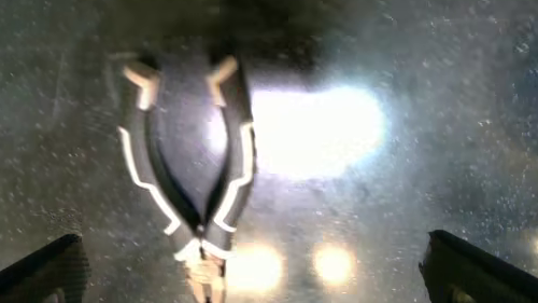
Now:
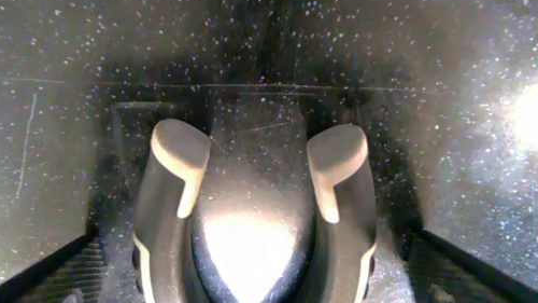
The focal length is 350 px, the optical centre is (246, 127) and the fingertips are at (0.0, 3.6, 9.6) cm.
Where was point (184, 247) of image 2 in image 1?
[147, 129]
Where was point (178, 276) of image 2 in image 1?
[144, 145]
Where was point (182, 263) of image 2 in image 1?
[146, 138]
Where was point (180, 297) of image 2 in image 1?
[146, 157]
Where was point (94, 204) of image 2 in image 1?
[98, 119]
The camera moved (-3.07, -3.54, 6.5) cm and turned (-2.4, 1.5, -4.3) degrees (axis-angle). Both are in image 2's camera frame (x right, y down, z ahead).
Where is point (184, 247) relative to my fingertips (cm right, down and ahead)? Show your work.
In image 1: (147, 129)
Lens distortion: small
Without the rotation = (147, 129) rotated by (2.4, -1.5, 4.3) degrees = (138, 106)
Disparity in y = 106 - 247 = -141 px
Pixels from centre = 106 - 127 = -21 px
Depth = (focal length * move down - pixels from centre * move ahead) / disparity = (350 * (-3.54) - (-21) * 6.5) / (-141) = (-1239 - (-136.5)) / (-141) = -1102.5 / (-141) = 7.8 cm
Right of the camera = (x - centre x) * depth / focal length = (184 - 246) * 7.8 / 350 = -1.4 cm
Down from the camera = (y - centre y) * depth / focal length = (247 - 127) * 7.8 / 350 = 2.7 cm
From the fingertips = (right, down, depth) - fingertips = (-1.4, 2.7, 7.8) - (0.0, 3.6, 9.6) = (-1.4, -0.9, -1.8) cm
Would closing now pinch that exact spot? maybe
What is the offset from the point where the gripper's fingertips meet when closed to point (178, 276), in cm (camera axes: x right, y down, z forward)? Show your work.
In image 1: (144, 145)
Lens distortion: small
Without the rotation = (144, 145) rotated by (2.4, -1.5, 4.3) degrees = (134, 122)
Disparity in y = 122 - 276 = -154 px
Pixels from centre = 122 - 127 = -5 px
Depth = (focal length * move down - pixels from centre * move ahead) / disparity = (350 * (-3.54) - (-5) * 6.5) / (-154) = (-1239 - (-32.5)) / (-154) = -1206.5 / (-154) = 7.8 cm
Right of the camera = (x - centre x) * depth / focal length = (178 - 246) * 7.8 / 350 = -1.5 cm
Down from the camera = (y - centre y) * depth / focal length = (276 - 127) * 7.8 / 350 = 3.3 cm
From the fingertips = (right, down, depth) - fingertips = (-1.5, 3.3, 7.8) - (0.0, 3.6, 9.6) = (-1.5, -0.3, -1.8) cm
Would closing now pinch that exact spot? maybe
